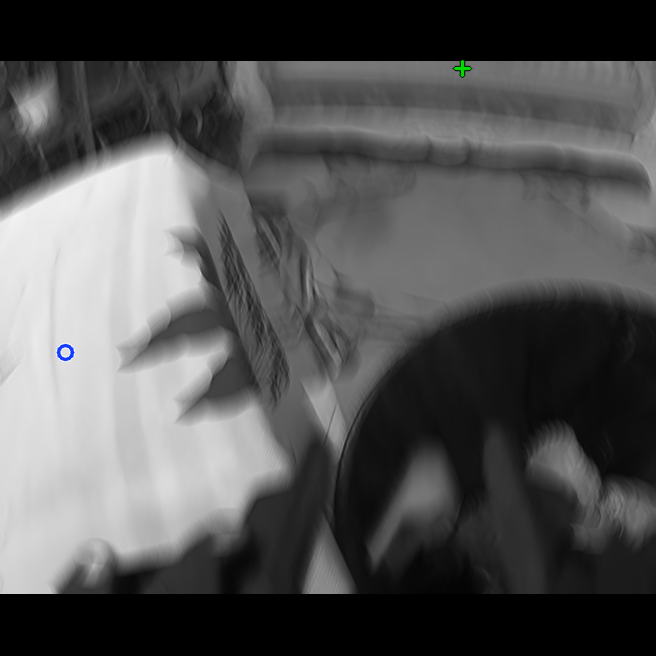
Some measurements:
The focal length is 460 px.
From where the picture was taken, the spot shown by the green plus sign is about 1243 millimeters away.
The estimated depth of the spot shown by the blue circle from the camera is 189 millimeters.
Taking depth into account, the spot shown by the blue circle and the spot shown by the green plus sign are 1441 millimeters apart.
